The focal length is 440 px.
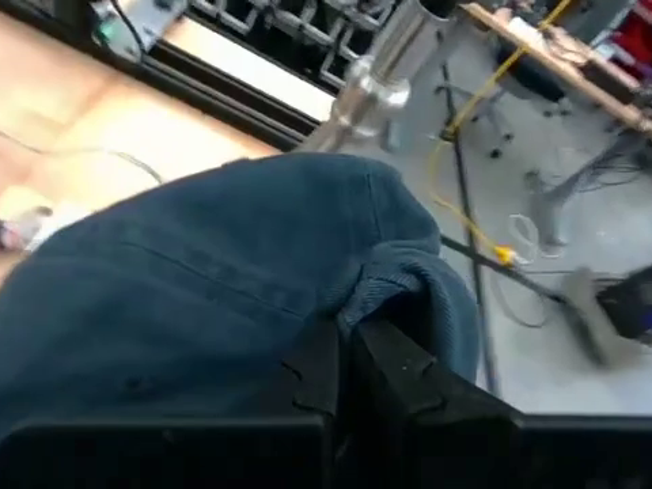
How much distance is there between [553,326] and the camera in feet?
7.01

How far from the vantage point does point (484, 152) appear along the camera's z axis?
2838 mm

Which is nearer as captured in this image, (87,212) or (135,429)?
(135,429)

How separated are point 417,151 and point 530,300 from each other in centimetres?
97.5

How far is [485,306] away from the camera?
197.2 cm

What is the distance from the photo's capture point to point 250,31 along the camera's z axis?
6.752 feet

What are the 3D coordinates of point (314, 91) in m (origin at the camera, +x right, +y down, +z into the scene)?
(-0.019, -0.235, 0.679)

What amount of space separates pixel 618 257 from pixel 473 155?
3.705 ft

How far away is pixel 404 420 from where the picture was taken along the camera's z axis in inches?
2.44

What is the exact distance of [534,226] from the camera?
8.515 ft

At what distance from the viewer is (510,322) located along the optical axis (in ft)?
6.55

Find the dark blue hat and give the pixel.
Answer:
(197, 285)

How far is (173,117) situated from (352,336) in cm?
48.6

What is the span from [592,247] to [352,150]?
297.5 centimetres

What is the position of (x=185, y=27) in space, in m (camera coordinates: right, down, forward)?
(-0.199, -0.306, 0.606)

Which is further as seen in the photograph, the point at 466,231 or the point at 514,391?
the point at 466,231

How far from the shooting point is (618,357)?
2122mm

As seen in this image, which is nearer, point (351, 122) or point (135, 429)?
point (135, 429)
